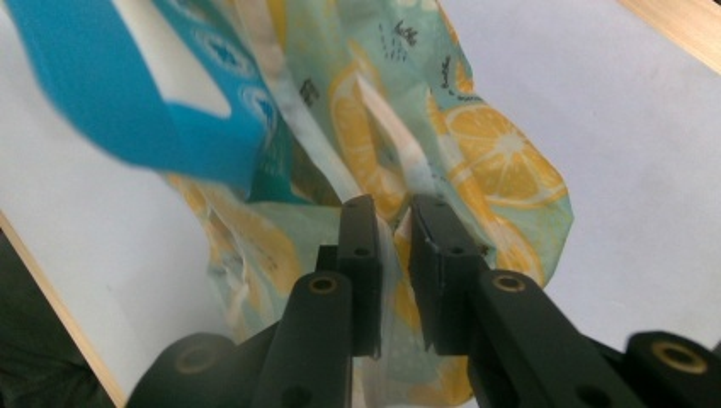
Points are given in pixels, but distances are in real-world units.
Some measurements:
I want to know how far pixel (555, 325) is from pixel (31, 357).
approx 567 mm
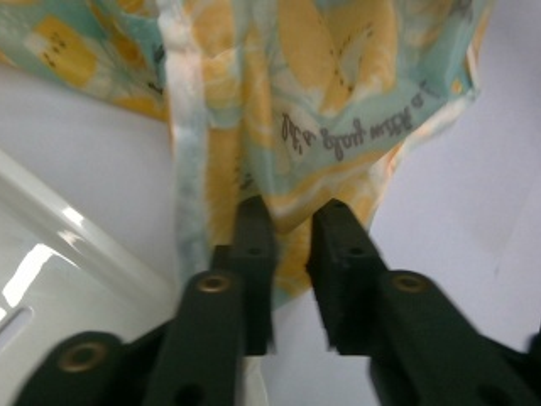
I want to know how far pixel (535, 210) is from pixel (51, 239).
approx 250 mm
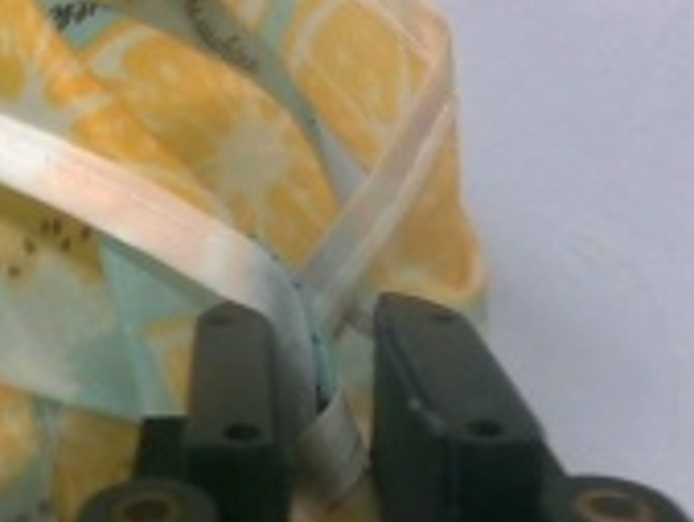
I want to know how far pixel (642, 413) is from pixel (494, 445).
approx 115 mm
